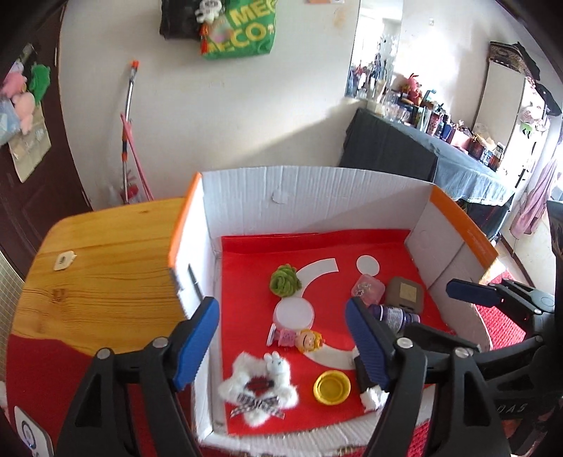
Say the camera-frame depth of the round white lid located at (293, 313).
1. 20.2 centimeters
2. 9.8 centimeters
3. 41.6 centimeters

1

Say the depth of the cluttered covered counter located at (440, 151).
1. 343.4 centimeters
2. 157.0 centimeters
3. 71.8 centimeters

3

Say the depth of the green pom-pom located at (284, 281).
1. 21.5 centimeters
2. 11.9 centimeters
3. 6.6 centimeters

1

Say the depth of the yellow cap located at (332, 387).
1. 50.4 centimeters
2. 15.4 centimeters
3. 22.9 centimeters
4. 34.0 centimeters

2

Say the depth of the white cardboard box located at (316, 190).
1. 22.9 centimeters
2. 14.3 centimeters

1

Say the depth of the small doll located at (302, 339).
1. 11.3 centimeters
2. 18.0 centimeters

2

